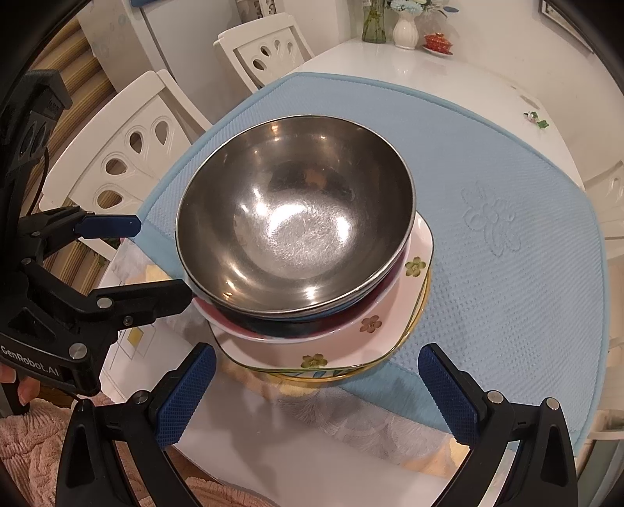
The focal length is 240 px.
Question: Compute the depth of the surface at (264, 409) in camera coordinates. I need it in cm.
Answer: 17.0 cm

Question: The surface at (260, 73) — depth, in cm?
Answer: 42.5 cm

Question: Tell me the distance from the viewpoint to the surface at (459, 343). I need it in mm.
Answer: 170 mm

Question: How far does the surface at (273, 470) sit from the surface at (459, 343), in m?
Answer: 0.189 m

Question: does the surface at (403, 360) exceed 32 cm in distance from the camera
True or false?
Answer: False

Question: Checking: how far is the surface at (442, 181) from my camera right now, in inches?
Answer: 9.2 in

